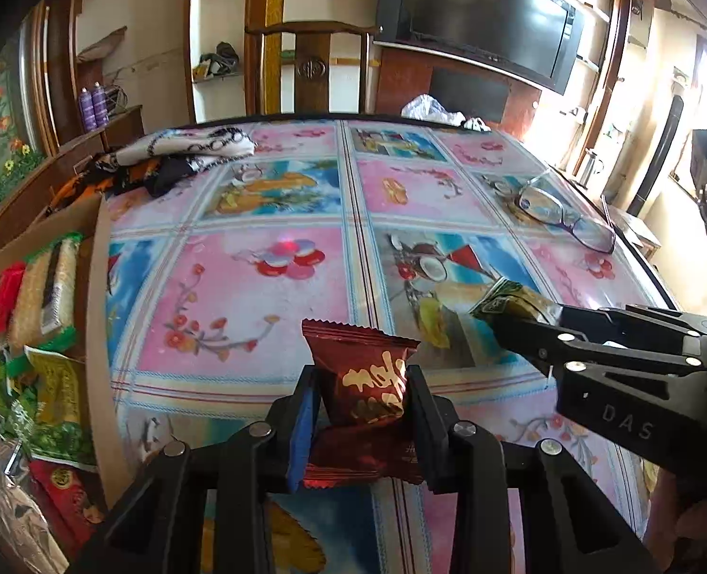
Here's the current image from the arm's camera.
Estimate depth: the surface at (284, 248). Report lengths in millimetres. A rough figure will do. Number only.
Answer:
204
Estimate depth: the surface at (452, 214). Report lengths in millimetres. A rough figure will do. Number only.
Answer:
258
Estimate depth: the tabletop at (231, 281). Report lengths in millimetres. A rough figure will do. Number only.
Answer:
180
Estimate depth: the dark red snack packet at (364, 379). Report lengths in millimetres. A rough figure will do. Number only.
Answer:
101
Estimate depth: the surface at (402, 83). Report lengths in millimetres. A rough figure will do. Number only.
Answer:
1225
Estimate depth: the surface at (324, 307). Report lengths in millimetres. A rough figure will do. Number only.
Answer:
171
I want to know how far the tabletop at (231, 281) is from the dark red snack packet at (364, 379). Report lengths in millimetres. A rough figure will do. Number only.
Answer:
121
